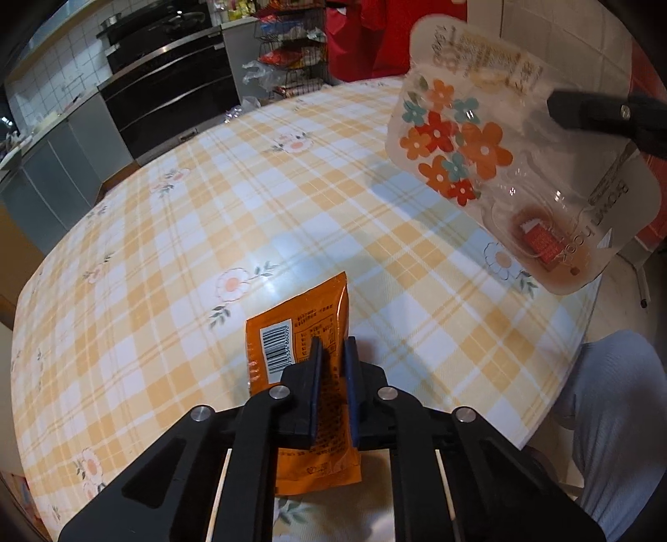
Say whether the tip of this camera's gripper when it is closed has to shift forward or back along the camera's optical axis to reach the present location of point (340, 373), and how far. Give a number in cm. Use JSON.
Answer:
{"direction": "back", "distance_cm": 2.2}

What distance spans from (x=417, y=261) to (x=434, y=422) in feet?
0.462

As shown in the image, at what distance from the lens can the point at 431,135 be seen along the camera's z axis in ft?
0.410

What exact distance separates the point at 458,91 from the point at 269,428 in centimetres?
16.6

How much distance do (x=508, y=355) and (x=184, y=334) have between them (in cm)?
24.2

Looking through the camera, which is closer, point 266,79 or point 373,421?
point 373,421

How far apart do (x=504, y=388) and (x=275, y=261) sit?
19.7 centimetres

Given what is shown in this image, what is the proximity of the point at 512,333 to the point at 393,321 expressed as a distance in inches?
3.73

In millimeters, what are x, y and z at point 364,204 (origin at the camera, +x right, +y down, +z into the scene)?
(30, -67, 229)

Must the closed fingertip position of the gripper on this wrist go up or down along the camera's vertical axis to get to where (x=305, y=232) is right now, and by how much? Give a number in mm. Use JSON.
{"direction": "up", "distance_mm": 73}

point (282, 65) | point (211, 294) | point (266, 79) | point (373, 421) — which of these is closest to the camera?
point (373, 421)

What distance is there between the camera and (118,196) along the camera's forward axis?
1.011ft

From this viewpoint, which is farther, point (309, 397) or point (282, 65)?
point (282, 65)

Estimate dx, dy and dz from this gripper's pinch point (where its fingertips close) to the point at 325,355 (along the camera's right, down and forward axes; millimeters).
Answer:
(-3, 2, -13)

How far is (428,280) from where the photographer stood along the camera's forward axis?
7.18 inches

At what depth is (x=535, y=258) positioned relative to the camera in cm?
11.6

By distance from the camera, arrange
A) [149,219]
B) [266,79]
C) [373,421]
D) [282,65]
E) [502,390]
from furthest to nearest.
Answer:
[266,79] → [282,65] → [149,219] → [502,390] → [373,421]

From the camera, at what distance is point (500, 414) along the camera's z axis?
0.124 meters

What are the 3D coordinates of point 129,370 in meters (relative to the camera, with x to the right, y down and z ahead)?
(-0.170, 0.079, 0.155)

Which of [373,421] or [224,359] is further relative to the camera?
[224,359]

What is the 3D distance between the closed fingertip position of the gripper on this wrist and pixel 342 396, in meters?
0.033

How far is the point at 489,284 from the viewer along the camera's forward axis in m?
0.176

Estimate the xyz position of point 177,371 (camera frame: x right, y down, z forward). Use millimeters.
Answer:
(-114, 70, 156)

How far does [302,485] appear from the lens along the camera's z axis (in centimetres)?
8.9

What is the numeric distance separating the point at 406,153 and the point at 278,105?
0.391 metres

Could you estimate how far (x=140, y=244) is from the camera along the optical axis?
0.763ft

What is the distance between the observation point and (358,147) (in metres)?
0.287
